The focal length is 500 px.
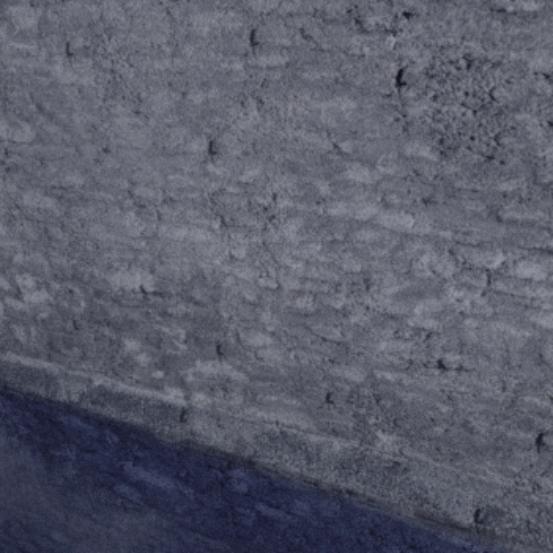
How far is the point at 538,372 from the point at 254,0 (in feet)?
6.86

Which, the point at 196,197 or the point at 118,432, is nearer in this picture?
the point at 196,197

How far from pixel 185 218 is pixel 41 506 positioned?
259 centimetres

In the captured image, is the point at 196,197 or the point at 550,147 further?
the point at 196,197

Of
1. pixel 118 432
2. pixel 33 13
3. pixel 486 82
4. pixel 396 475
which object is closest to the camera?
pixel 486 82

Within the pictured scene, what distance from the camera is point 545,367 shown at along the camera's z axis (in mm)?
2504

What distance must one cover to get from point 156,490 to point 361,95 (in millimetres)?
2611

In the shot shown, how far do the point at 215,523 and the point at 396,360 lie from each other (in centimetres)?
158

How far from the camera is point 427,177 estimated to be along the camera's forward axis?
232 centimetres

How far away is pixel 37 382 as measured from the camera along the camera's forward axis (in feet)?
10.4

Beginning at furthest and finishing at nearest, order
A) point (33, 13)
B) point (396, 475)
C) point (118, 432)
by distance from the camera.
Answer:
point (118, 432) > point (396, 475) > point (33, 13)

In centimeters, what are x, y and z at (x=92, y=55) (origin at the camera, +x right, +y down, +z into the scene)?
(-94, -112, 244)

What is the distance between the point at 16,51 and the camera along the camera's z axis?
2.51 metres

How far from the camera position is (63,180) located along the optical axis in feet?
8.94

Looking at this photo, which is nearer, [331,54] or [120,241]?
[331,54]

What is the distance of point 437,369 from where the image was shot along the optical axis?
262 centimetres

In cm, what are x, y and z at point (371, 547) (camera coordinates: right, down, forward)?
(49, 149, 290)

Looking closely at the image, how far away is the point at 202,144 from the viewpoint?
2.48 metres

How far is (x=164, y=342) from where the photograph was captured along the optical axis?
2957 millimetres

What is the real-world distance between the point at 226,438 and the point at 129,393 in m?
0.67

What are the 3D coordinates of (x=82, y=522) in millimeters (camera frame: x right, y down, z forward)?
(-1427, 1802, 3501)

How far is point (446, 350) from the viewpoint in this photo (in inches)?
102

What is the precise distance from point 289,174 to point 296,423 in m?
1.41
